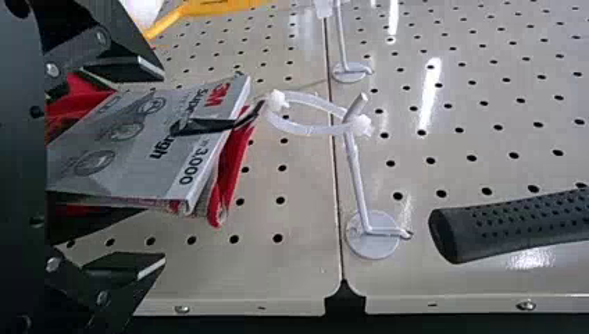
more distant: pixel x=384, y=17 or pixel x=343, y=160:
Pixel x=384, y=17
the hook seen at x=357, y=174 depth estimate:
153 millimeters
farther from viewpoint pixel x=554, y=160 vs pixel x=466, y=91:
Pixel x=466, y=91
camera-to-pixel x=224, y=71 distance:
329 millimeters
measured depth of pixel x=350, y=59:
320 millimeters
